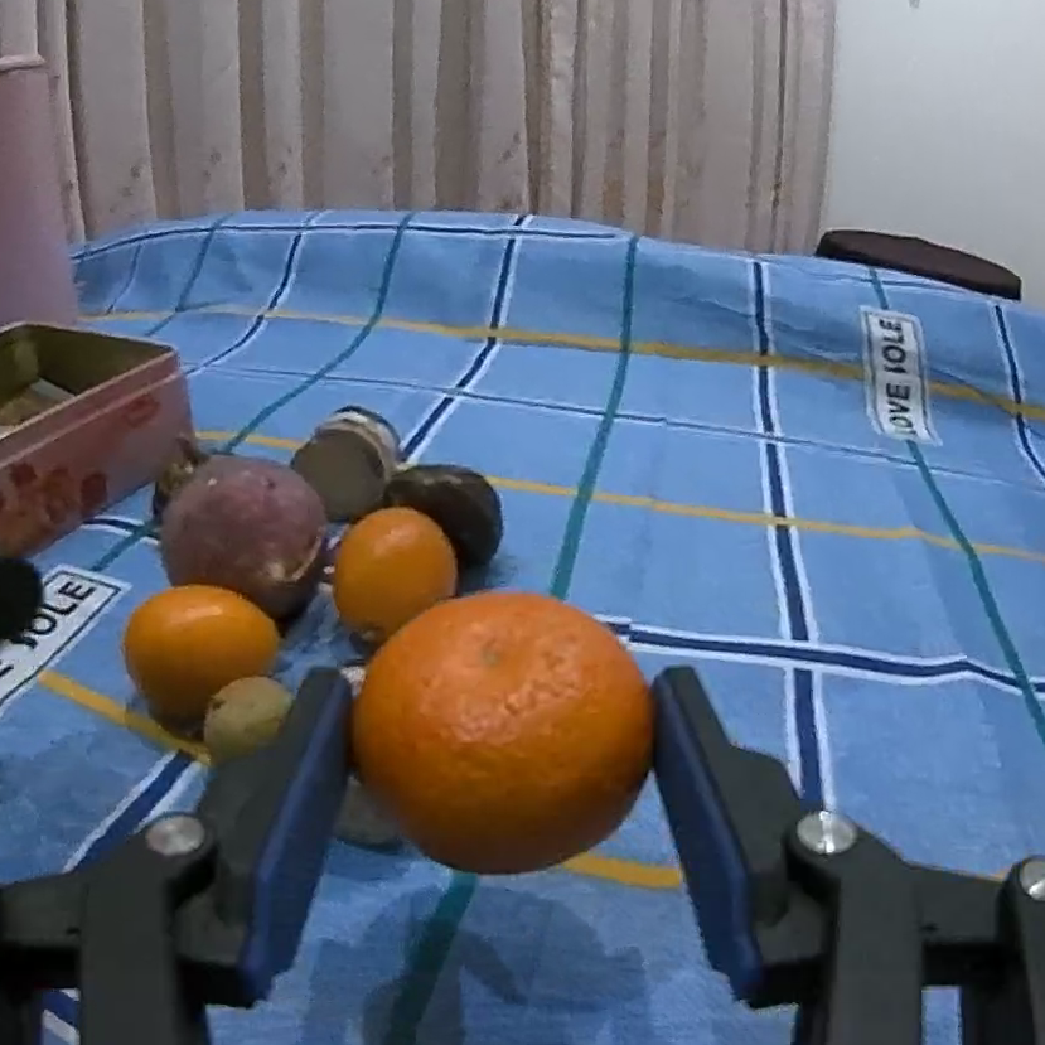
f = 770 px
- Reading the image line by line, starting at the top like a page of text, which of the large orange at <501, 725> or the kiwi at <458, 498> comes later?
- the large orange
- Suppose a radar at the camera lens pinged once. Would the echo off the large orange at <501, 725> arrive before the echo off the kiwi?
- yes
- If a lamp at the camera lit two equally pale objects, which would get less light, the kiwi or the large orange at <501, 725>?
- the kiwi
